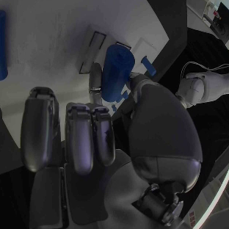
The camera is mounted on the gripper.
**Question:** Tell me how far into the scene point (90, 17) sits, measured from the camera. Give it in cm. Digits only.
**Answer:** 8.4

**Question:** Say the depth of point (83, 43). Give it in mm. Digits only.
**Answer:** 106

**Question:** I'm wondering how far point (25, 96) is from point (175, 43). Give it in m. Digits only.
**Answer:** 0.493

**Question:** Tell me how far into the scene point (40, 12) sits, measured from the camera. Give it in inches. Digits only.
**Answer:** 2.0

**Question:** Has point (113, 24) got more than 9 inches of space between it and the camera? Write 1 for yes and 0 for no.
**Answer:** 0

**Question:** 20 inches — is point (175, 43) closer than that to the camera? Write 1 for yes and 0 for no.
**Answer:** 1

